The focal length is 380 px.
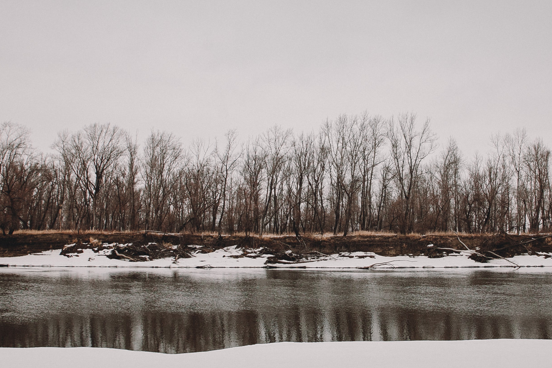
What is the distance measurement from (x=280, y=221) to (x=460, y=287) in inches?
1308

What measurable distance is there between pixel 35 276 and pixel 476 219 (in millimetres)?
43425

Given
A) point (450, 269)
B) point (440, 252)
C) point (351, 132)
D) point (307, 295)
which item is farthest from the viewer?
point (351, 132)

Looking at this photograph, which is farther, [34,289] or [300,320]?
[34,289]

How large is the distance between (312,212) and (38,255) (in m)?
27.9

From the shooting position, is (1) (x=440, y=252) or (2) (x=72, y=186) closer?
(1) (x=440, y=252)

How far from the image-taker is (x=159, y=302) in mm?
15644

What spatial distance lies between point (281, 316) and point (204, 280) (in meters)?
12.6

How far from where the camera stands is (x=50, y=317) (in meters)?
12.8

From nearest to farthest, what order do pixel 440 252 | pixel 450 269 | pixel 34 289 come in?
pixel 34 289 < pixel 450 269 < pixel 440 252

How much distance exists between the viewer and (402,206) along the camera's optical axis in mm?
45592

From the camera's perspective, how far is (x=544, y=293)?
50.9 ft

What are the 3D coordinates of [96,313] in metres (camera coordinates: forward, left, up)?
(13.29, 5.60, -4.16)

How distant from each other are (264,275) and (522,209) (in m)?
37.4

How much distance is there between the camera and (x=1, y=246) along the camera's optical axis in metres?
40.9

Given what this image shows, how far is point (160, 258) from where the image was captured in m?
37.5

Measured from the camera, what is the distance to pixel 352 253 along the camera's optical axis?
37.2 metres

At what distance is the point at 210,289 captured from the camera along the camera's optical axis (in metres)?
19.5

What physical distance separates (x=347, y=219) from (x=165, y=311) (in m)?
29.0

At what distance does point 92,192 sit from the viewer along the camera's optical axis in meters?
49.5

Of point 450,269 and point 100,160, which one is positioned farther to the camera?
point 100,160

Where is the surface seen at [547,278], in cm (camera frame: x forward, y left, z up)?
(2193, -1717, -595)

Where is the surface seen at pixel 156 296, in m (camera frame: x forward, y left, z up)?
(17.28, 4.94, -4.80)
